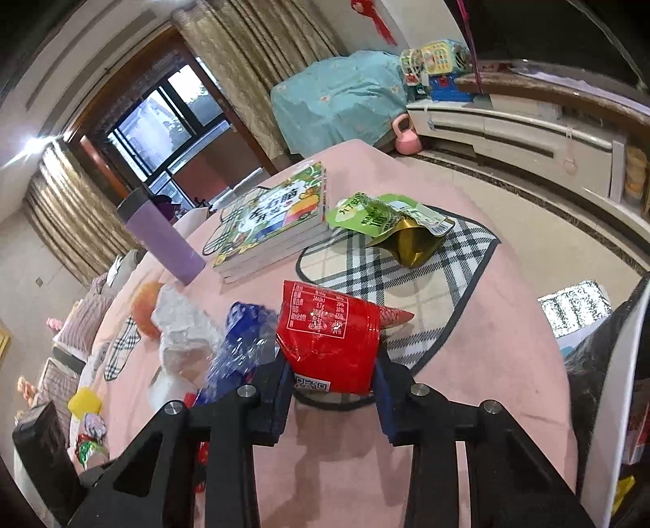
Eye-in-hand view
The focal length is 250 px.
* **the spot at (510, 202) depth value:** 756 millimetres
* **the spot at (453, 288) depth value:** 151 millimetres
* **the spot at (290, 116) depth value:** 1590 millimetres
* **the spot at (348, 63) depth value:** 1194 millimetres
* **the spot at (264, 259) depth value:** 287 millimetres
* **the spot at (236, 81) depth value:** 1501 millimetres
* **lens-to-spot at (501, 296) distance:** 129 millimetres
